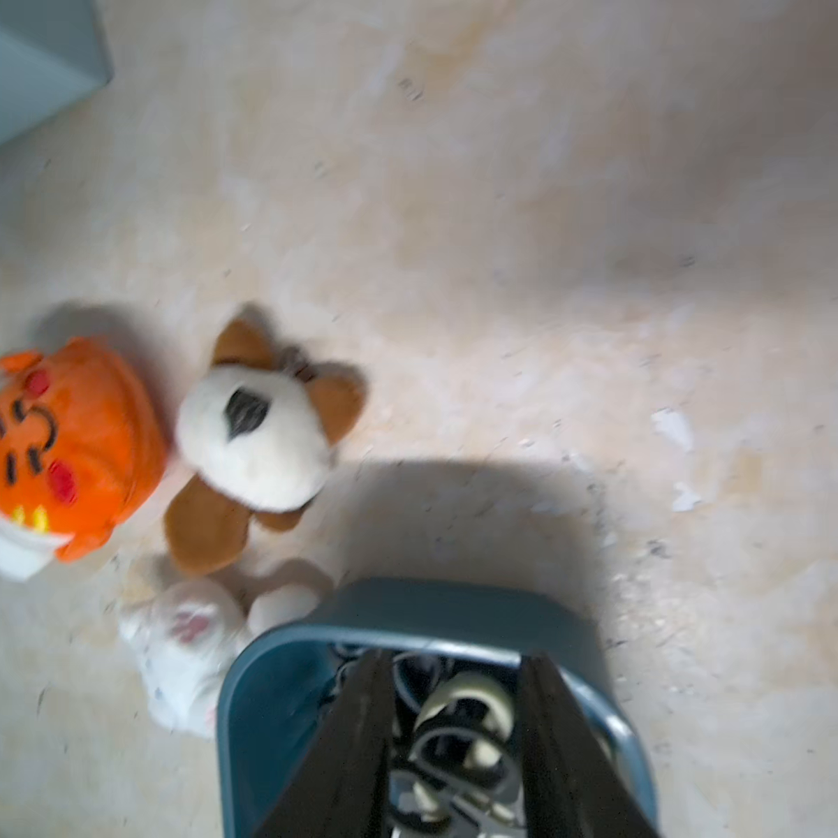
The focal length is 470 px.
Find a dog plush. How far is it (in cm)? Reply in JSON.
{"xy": [261, 426], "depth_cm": 19.6}
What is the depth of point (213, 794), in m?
0.275
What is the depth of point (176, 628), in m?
0.213
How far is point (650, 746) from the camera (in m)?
0.211
